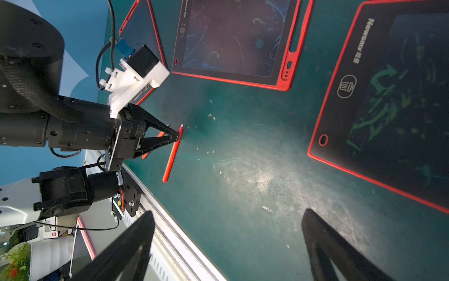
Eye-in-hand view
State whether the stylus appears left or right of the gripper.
Left.
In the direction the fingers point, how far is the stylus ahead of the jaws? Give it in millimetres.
189 mm.
